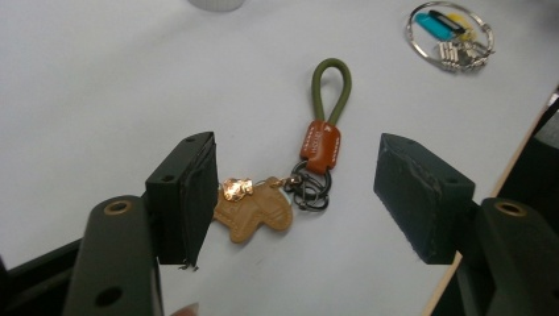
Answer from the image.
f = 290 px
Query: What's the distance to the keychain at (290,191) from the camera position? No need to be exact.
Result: The camera is separated from the keychain at (290,191) by 7 in.
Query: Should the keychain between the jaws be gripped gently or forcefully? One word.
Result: Gently
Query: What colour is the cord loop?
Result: Olive green
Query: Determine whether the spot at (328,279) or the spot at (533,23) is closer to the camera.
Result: Comparing the spot at (328,279) with the spot at (533,23), the nearer to the camera is the spot at (328,279).
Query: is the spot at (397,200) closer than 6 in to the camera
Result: yes
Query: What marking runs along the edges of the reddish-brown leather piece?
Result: Light stitching
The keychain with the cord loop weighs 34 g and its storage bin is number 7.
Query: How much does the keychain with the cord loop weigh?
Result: 34 g
